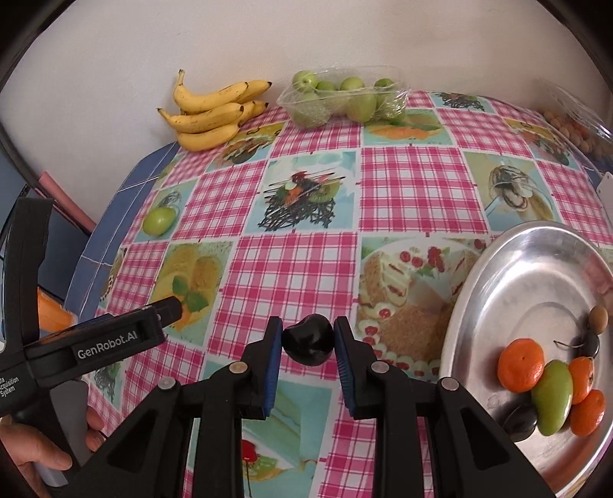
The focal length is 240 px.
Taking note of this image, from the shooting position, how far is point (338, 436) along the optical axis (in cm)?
12.7

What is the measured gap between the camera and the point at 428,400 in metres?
0.062

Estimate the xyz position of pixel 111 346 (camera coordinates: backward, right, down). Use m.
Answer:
(-0.076, -0.090, 0.038)

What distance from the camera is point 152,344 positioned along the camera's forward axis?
0.298ft

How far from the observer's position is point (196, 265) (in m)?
0.240

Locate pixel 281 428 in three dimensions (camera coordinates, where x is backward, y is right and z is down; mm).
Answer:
(-139, -17, 119)

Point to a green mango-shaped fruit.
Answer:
(554, 398)

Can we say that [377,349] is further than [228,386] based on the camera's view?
Yes

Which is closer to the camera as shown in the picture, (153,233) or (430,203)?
(430,203)

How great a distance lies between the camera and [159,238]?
291 millimetres

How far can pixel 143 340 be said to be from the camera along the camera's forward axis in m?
0.088

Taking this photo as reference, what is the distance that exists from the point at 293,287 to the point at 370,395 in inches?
5.20

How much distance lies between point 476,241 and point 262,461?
0.801ft

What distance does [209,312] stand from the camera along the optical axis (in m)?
0.206

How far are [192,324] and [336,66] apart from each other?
440 millimetres

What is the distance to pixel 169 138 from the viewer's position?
19.50 inches

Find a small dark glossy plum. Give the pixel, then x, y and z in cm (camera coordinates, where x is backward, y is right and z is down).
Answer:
[307,339], at (-10.9, 0.1, 3.7)

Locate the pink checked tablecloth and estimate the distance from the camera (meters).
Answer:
(418, 192), 0.199 meters

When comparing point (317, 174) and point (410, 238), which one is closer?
point (410, 238)

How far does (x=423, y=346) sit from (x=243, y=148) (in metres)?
0.355
